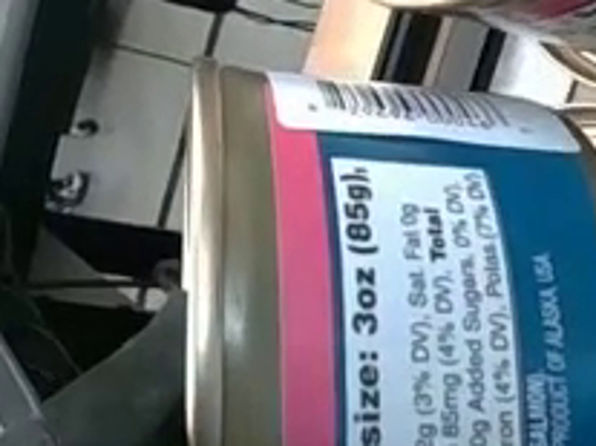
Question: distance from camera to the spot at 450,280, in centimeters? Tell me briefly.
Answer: The spot at 450,280 sits about 8.2 centimetres away.

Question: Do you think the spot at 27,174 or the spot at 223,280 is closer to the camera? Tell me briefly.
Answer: The spot at 223,280 is in front.

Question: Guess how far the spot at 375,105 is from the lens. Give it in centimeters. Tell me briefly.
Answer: Around 9.5 centimetres.

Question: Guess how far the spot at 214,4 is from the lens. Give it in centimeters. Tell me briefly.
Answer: Looks like 117.6 centimetres.

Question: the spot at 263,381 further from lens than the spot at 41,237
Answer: nope

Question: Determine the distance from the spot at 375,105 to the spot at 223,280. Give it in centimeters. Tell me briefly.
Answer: Somewhere around 2.7 centimetres.

